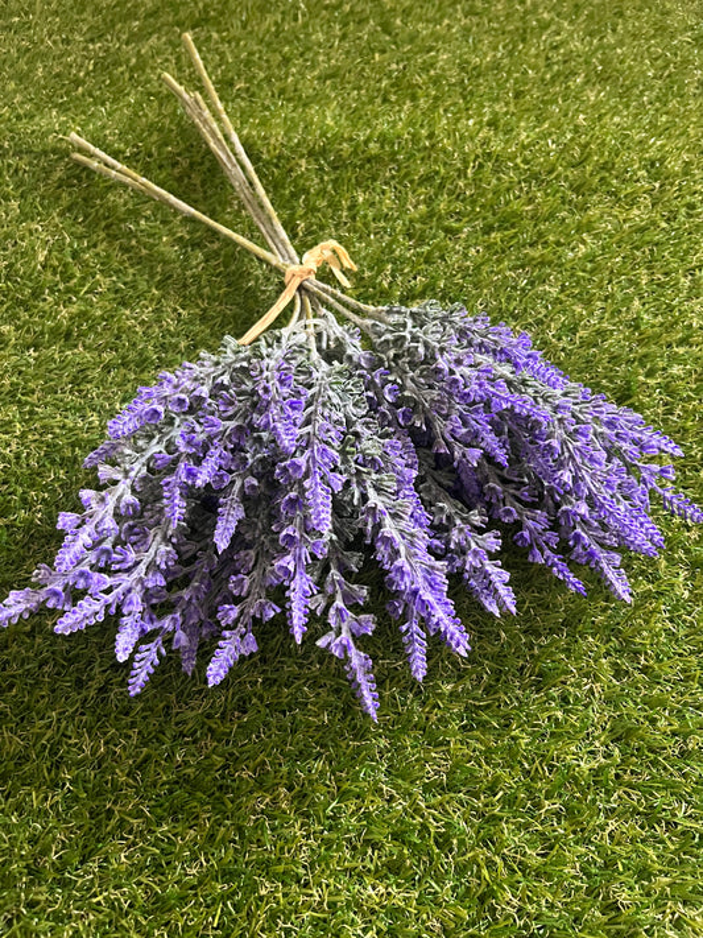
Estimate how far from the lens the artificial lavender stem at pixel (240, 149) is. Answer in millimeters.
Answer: 694 millimeters.
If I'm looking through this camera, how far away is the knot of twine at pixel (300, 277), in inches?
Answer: 24.5 inches.
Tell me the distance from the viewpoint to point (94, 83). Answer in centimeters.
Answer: 74.9 centimeters.
